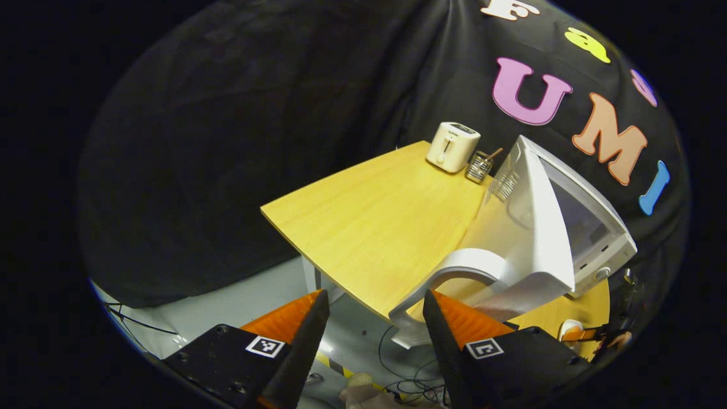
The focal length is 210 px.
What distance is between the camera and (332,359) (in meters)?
0.640

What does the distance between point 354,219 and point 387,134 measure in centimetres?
67.5

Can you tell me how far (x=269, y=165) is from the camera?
544 mm

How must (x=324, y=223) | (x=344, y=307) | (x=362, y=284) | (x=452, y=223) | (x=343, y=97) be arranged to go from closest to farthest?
1. (x=362, y=284)
2. (x=324, y=223)
3. (x=452, y=223)
4. (x=343, y=97)
5. (x=344, y=307)

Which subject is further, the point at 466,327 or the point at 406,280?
the point at 406,280

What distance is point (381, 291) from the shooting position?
0.284 metres

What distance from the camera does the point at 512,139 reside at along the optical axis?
642 millimetres

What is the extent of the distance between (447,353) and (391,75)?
90.5 centimetres

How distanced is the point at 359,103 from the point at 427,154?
314 mm

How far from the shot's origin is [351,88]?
573 mm

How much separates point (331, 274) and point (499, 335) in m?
0.256

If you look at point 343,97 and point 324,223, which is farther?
point 343,97

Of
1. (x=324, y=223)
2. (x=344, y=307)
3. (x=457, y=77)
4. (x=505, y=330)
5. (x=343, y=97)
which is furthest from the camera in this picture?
(x=344, y=307)

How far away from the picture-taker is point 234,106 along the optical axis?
0.355 m

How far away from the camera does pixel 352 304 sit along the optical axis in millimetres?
876

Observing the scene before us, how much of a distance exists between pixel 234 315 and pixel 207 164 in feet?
2.600

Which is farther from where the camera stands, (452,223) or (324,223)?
(452,223)

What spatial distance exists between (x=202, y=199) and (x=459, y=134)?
30.83 inches

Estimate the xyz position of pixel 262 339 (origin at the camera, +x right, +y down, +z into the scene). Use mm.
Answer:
(-49, 69, 67)

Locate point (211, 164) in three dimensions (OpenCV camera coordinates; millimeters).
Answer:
(-382, -114, 405)

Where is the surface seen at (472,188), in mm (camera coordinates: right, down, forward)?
(355, -60, 607)

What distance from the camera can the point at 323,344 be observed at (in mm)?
694

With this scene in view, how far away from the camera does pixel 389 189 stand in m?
0.491
